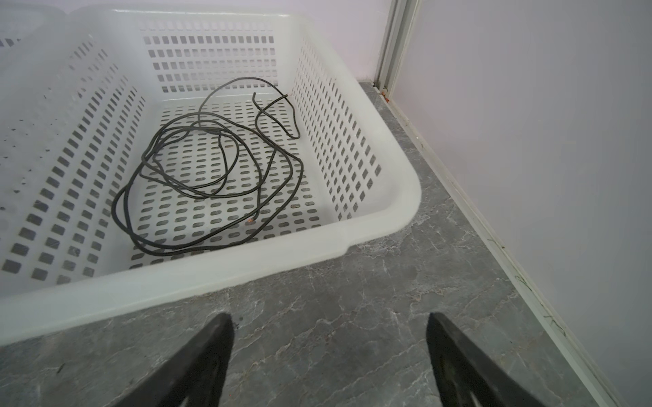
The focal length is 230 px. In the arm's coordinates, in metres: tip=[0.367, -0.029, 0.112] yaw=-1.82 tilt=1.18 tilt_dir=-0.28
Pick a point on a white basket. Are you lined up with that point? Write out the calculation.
White basket: pixel (134, 68)
Spot straight below the gripper: (317, 361)
Offset right in the picture ≈ -0.244 m
Offset up in the picture ≈ 0.283 m
Picture right, in the arm's axes = (cos(yaw), sin(yaw)) = (cos(-1.82), sin(-1.82)) = (-0.247, -0.969)
Picture up, in the arm's axes = (-sin(yaw), cos(yaw)) = (0.969, -0.247)
Move = offset right · picture right + offset up · picture up = -0.244 · (-0.247, -0.969) + 0.283 · (0.969, -0.247) = (0.334, 0.167) m
Target = tip + move = (0.367, -0.029) + (0.334, 0.167) = (0.701, 0.138) m
Length of the move = √(0.334² + 0.167²) = 0.373 m
Lined up (within 0.02 m)? 0.373 ≥ 0.02, so no
